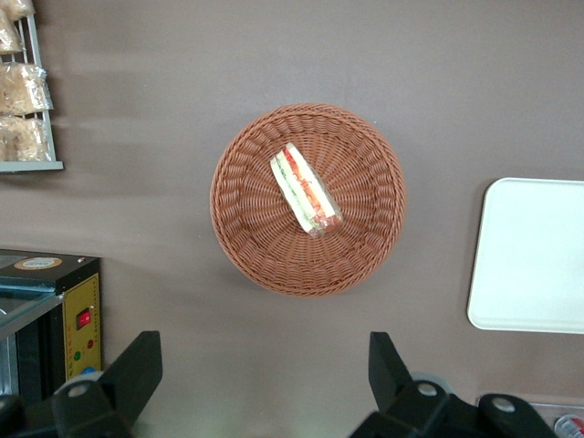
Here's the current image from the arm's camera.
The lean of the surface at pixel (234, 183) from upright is 35 deg.
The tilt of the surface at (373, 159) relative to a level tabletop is 61 deg.
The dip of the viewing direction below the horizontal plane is 80 deg.
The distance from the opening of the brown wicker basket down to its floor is 1.8 in.
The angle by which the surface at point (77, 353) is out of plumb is 2 deg.
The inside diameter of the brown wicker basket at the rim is 10.8 in.
